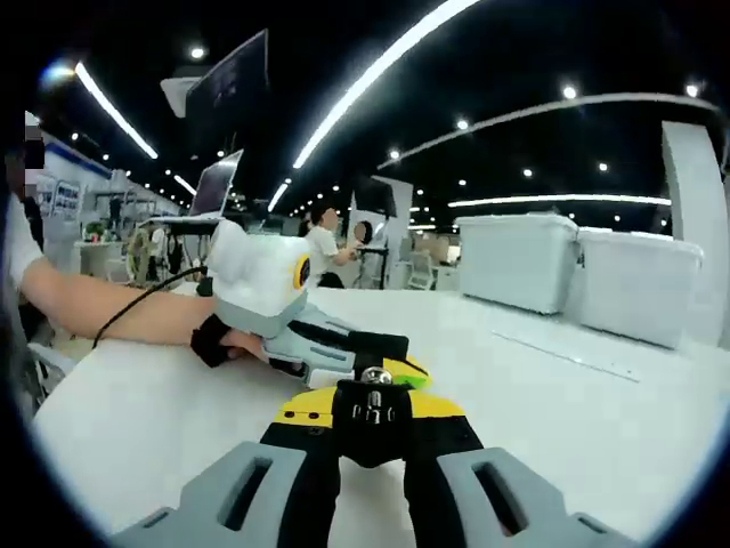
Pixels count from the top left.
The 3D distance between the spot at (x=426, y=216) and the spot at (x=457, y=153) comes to 1.81 metres.
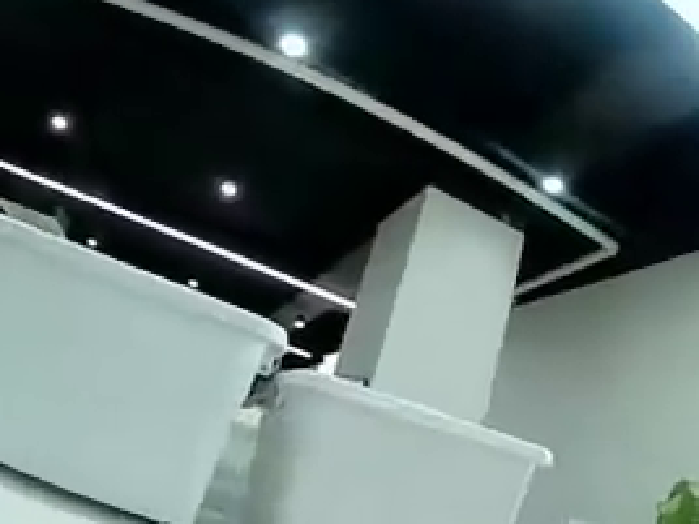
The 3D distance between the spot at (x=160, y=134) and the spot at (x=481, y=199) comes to 2.44 metres.
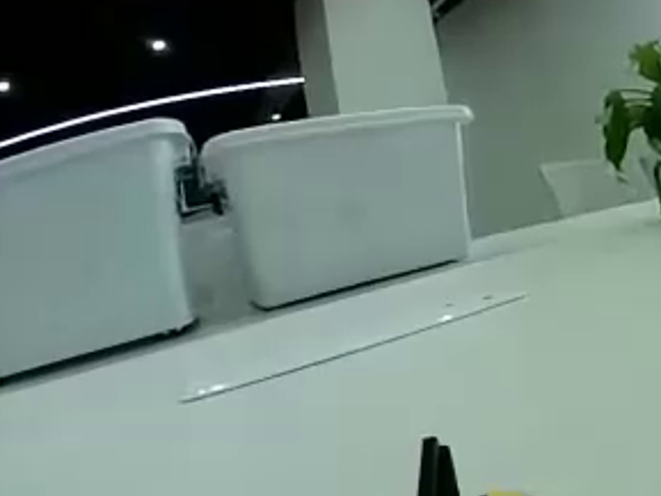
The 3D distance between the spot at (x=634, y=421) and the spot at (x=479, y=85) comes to 4.08 metres.
